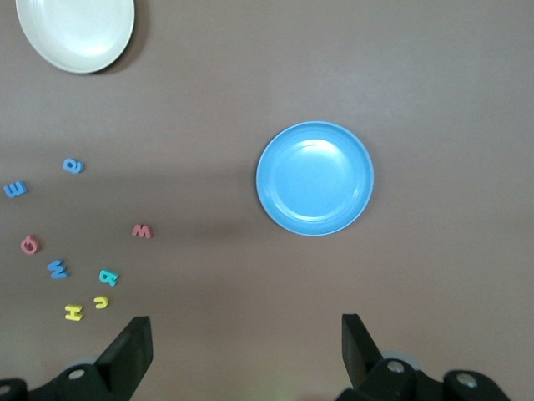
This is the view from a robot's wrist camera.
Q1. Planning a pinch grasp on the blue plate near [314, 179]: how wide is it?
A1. approx. 0.200 metres

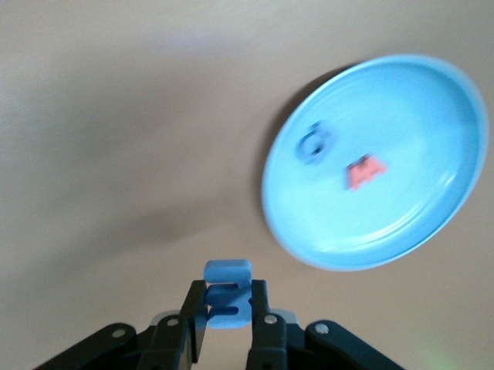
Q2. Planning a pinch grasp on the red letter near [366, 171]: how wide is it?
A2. approx. 0.021 metres

